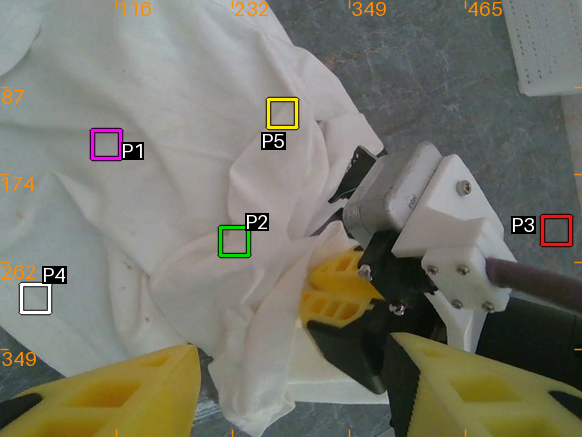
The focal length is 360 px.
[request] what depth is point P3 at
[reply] 0.58 meters, roughly.
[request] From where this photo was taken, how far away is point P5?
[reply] About 0.21 meters from the camera.
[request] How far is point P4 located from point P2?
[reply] It comes to 0.12 meters.
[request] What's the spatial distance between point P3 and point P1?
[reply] I get 0.66 meters.
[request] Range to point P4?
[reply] The depth is 0.21 meters.
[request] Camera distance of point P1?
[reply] Roughly 0.21 meters.
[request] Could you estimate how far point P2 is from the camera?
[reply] Roughly 0.22 meters from the viewpoint.
